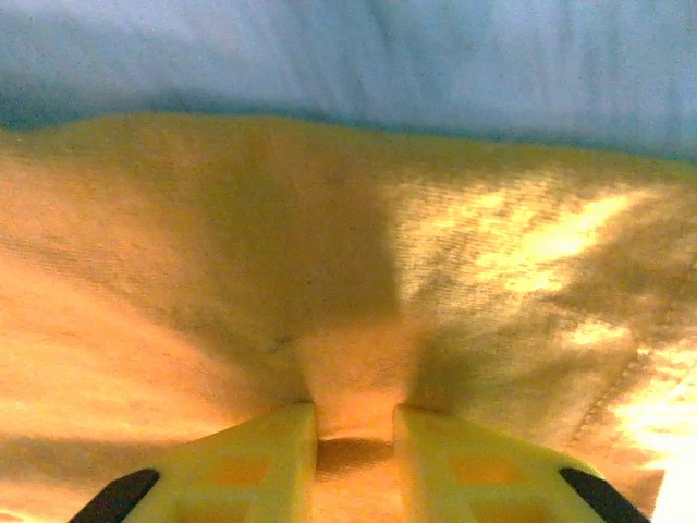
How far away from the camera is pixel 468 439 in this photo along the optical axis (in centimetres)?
7.2

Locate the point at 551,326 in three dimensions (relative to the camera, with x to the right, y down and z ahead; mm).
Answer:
(38, 11, 79)

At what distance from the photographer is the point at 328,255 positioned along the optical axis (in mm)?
75

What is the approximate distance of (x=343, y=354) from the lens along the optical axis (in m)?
0.085

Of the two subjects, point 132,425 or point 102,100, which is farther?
point 132,425

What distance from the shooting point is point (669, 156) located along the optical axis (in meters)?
0.062

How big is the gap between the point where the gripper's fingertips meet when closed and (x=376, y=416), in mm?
5

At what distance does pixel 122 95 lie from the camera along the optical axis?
6.0 centimetres

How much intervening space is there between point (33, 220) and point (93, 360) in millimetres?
33

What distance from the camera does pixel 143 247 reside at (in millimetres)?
77

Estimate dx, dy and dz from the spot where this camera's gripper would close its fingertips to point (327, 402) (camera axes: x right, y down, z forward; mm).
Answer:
(-6, -5, 0)

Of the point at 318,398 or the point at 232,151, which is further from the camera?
the point at 318,398

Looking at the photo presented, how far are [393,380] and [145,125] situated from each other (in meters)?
0.065

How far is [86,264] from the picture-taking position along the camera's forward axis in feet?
0.254

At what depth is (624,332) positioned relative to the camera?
79 millimetres

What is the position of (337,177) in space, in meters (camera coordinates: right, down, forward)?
(-0.002, -0.014, 0.065)

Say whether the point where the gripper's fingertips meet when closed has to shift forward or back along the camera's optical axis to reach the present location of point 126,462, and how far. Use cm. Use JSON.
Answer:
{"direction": "forward", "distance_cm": 1.8}

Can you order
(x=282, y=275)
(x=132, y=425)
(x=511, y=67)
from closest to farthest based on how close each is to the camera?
1. (x=511, y=67)
2. (x=282, y=275)
3. (x=132, y=425)

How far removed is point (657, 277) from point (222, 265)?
0.076 metres

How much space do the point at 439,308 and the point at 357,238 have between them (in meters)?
0.020

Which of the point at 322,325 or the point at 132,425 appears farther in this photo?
the point at 132,425

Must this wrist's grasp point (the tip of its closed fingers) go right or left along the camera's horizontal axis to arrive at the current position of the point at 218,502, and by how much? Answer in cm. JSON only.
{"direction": "left", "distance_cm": 2.0}

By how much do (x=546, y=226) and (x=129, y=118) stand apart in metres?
0.067

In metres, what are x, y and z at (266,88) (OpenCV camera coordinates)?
(-0.012, -0.025, 0.059)

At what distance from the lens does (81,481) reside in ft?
0.377

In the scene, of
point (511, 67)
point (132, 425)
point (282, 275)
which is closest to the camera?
point (511, 67)

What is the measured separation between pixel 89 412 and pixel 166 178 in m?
0.067
